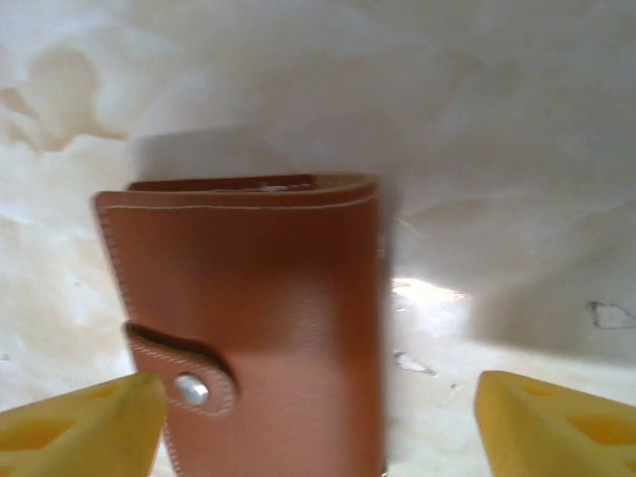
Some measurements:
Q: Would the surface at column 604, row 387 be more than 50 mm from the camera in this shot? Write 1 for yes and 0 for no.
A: 1
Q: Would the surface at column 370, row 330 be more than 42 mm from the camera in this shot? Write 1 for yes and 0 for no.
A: 1
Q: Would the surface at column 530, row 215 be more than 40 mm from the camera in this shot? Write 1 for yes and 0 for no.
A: 1
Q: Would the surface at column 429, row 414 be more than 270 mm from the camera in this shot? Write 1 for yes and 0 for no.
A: 0
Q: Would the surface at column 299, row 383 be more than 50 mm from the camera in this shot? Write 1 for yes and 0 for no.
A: 1
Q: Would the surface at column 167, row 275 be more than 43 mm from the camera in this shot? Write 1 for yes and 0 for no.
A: 1
